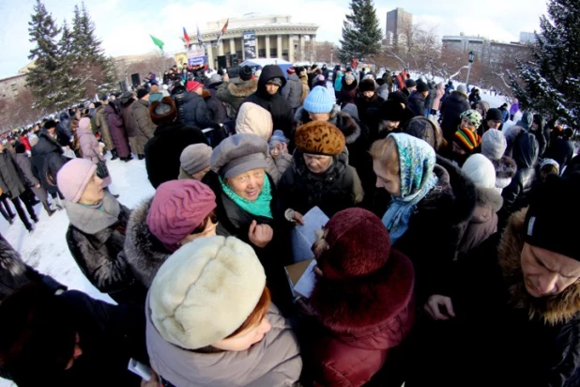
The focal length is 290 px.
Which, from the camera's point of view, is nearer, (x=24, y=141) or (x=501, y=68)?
(x=24, y=141)

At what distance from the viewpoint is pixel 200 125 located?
6.08m

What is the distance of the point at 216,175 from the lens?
2.41 metres

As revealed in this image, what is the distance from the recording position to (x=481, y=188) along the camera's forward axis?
211 cm

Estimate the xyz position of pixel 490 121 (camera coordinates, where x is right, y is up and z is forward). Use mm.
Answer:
(3518, 1260, 5148)

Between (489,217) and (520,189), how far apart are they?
1920 mm

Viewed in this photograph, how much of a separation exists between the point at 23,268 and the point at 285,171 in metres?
2.12

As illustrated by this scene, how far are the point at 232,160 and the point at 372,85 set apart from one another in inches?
181

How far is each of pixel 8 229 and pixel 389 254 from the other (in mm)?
8310

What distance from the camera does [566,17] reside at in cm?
1588

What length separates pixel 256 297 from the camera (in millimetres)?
1079

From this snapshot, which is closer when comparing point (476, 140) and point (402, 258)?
point (402, 258)

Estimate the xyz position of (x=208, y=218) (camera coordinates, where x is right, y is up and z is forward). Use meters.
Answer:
(-0.51, -0.16, 1.83)

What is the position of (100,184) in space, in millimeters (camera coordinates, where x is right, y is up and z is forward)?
(-1552, 73, 2406)

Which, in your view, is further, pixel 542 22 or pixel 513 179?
pixel 542 22

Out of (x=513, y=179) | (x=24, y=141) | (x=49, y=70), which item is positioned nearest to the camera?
(x=513, y=179)

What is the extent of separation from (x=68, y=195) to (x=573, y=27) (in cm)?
2327

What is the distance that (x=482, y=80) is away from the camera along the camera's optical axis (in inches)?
1560

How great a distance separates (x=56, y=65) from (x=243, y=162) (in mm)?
38711

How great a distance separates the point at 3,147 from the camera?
20.8 ft

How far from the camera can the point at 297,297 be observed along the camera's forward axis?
1691mm

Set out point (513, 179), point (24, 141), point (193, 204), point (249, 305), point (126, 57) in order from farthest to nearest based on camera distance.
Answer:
point (126, 57) → point (24, 141) → point (513, 179) → point (193, 204) → point (249, 305)

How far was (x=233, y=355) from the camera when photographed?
3.67 ft
